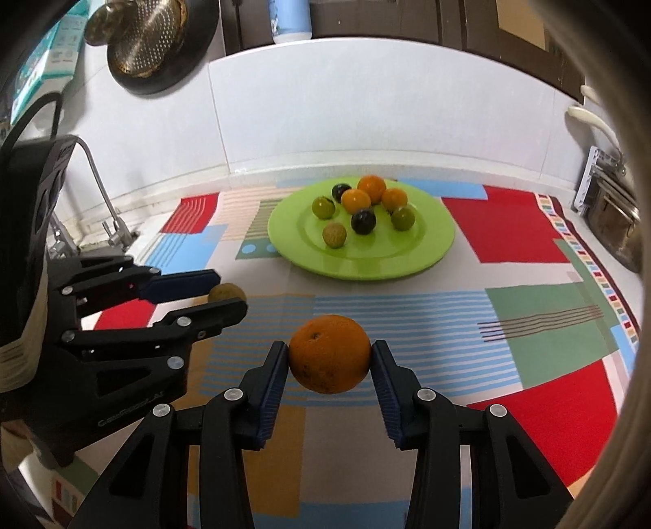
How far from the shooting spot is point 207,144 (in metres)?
0.34

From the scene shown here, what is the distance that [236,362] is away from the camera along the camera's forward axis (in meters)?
0.18

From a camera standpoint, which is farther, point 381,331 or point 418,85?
point 418,85

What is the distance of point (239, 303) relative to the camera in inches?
5.47

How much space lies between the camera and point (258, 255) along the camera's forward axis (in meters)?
0.27

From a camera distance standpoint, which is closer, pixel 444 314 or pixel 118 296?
pixel 118 296

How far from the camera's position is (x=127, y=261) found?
0.408 feet

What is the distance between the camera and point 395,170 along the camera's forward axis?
0.35m

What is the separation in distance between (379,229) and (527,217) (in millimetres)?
265

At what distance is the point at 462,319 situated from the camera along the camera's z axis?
19.3cm

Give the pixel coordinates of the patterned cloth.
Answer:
[509,228]

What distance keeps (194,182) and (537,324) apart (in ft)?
1.72

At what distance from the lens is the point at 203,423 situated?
0.189ft

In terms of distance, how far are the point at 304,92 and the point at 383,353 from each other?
356 mm

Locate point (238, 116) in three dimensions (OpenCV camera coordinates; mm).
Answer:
(-139, -251, 306)

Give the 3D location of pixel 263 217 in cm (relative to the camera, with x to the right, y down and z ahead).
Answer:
(-9.1, -8.7, 33.3)

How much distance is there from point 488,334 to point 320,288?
0.16 m

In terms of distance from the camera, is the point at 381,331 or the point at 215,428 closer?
the point at 215,428
